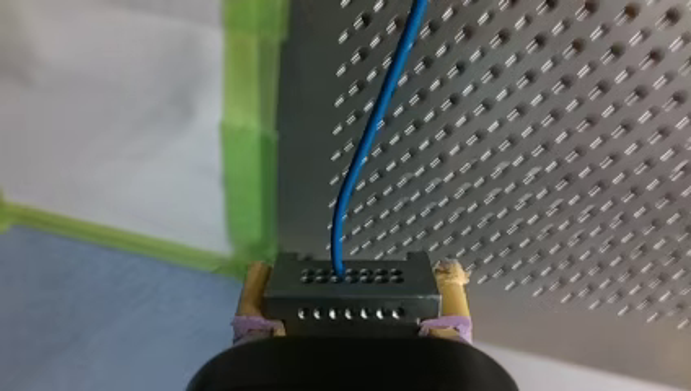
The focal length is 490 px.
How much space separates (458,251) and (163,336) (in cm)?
32.5

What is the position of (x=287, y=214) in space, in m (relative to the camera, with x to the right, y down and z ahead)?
(-0.047, 0.004, 0.386)

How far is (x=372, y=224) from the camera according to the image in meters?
0.372

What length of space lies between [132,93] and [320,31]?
0.148 metres

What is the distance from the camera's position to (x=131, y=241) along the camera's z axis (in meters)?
0.449

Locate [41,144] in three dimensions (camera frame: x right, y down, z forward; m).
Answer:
(-0.249, -0.053, 0.401)

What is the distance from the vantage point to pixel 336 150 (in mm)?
344

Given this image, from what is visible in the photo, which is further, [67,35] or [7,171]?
[7,171]

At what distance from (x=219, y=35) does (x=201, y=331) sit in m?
0.296

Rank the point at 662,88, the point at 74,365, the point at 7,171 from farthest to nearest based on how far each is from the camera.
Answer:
the point at 74,365 → the point at 7,171 → the point at 662,88

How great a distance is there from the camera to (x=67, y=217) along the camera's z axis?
45.0 cm

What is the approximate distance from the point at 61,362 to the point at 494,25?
60.0 cm

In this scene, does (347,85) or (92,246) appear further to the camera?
(92,246)

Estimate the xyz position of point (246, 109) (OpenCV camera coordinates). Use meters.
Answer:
(-0.071, -0.070, 0.345)

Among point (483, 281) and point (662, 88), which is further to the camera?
point (483, 281)

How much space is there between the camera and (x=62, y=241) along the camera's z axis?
1.544 ft

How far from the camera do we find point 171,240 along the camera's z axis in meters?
0.437

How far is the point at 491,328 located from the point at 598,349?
0.264ft

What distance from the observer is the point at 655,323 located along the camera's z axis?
35.4cm

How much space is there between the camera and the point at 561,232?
0.334 metres

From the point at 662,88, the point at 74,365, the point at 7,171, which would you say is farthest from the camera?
the point at 74,365

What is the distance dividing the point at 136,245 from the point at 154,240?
0.021 meters

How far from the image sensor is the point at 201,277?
0.453m
